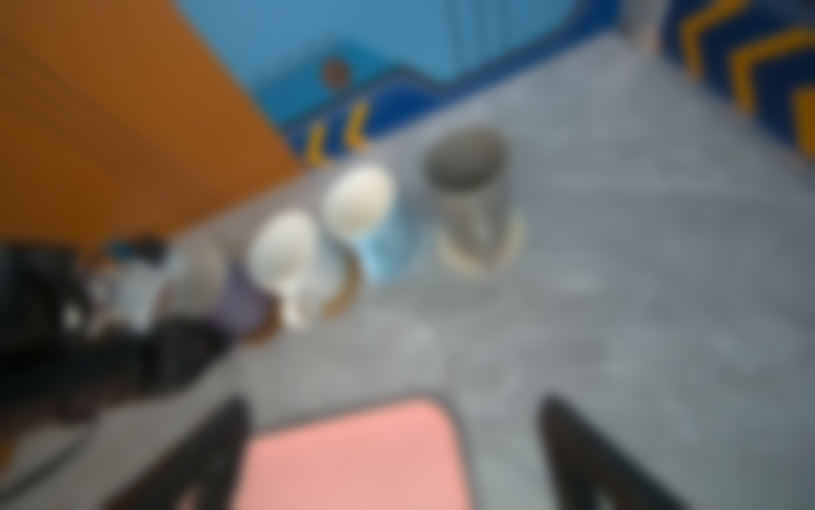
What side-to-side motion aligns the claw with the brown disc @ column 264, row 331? left 17.8 cm
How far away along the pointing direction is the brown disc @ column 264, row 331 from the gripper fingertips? 24.1 cm
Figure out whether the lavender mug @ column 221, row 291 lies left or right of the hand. left
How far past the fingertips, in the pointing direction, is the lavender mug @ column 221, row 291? 20.7 cm
